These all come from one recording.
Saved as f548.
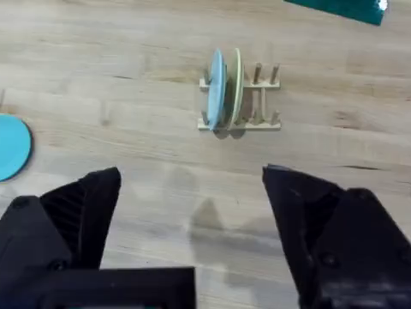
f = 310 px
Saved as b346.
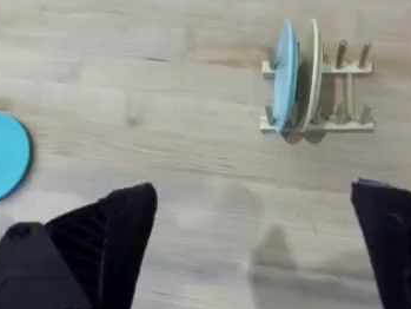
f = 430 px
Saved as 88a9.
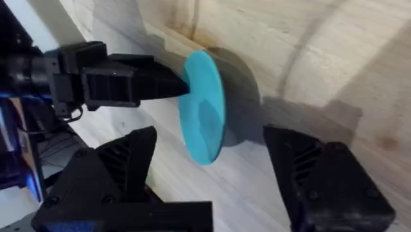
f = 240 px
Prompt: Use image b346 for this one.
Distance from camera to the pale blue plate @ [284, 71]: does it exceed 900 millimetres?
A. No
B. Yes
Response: A

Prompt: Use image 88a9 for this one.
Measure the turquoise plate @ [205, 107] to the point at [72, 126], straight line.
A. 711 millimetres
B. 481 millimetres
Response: B

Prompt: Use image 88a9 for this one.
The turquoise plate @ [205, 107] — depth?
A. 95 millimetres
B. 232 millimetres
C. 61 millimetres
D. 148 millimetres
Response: B

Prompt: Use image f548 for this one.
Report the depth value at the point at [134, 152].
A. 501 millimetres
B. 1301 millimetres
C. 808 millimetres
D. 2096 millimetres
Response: A

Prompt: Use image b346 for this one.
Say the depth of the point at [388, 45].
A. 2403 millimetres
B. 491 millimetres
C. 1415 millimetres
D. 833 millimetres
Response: B

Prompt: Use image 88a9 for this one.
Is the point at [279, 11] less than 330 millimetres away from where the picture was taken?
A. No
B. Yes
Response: B

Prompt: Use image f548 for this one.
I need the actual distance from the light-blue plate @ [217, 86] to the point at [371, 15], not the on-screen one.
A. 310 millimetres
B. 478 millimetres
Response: A

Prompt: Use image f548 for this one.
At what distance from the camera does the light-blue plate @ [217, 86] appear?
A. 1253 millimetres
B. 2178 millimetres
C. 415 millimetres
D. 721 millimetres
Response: C

